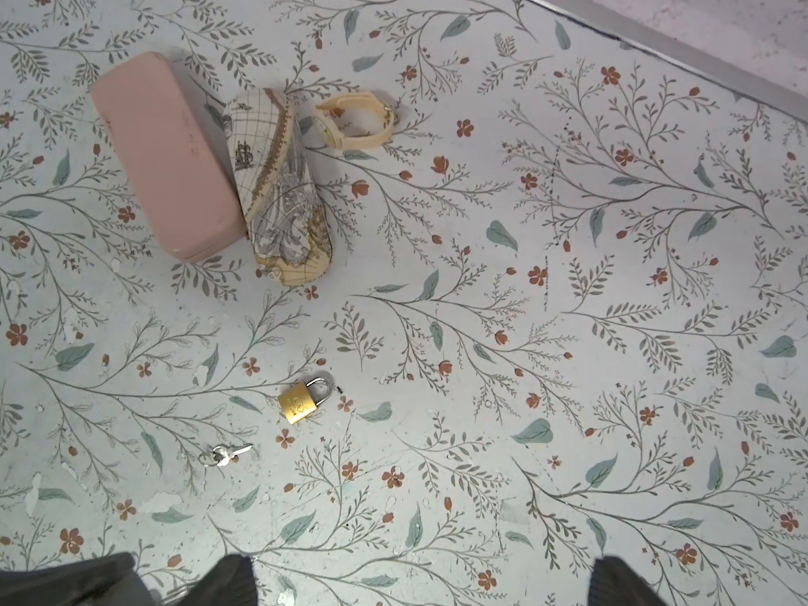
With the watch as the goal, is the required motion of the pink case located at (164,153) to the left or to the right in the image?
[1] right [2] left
[1] right
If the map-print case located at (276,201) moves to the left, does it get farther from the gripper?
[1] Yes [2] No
[1] Yes
